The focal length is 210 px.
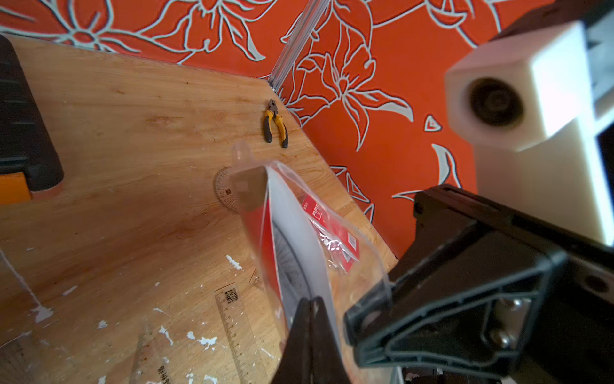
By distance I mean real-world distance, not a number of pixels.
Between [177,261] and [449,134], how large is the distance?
586mm

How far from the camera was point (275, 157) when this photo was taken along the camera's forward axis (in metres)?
0.502

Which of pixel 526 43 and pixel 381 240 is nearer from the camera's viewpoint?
pixel 526 43

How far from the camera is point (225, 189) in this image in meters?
0.370

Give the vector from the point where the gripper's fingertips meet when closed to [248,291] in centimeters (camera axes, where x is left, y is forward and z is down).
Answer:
(8.7, 20.5, 8.7)

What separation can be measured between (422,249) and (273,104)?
56.3 cm

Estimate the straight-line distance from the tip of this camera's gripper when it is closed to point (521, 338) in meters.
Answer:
0.095

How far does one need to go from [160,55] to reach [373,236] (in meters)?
0.623

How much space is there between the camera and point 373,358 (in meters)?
0.098

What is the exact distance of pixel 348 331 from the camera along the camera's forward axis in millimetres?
100

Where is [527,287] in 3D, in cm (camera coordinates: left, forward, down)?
(-9.4, 9.3, 4.1)

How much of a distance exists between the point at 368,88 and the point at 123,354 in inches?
25.49

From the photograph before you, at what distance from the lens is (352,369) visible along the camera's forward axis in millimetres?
335

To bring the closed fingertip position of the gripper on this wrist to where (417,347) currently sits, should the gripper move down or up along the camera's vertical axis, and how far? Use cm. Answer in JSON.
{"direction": "down", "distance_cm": 2.1}

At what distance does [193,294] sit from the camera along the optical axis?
259 millimetres

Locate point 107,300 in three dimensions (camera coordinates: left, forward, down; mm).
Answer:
(202, 214, 107)

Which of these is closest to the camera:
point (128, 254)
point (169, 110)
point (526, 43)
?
point (526, 43)

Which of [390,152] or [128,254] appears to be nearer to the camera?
[128,254]

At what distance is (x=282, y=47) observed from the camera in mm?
652

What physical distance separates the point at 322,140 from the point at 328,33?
28.2 centimetres

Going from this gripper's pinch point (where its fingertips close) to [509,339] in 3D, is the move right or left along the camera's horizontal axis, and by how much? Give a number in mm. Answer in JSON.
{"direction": "right", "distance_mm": 91}

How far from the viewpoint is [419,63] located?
0.512 metres

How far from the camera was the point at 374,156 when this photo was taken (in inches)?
24.42

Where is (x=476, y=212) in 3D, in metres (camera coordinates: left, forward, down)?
(-0.093, 0.121, 0.014)

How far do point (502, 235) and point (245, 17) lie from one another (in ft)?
2.026

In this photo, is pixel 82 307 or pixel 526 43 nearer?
pixel 526 43

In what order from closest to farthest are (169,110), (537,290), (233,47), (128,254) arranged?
(537,290)
(128,254)
(169,110)
(233,47)
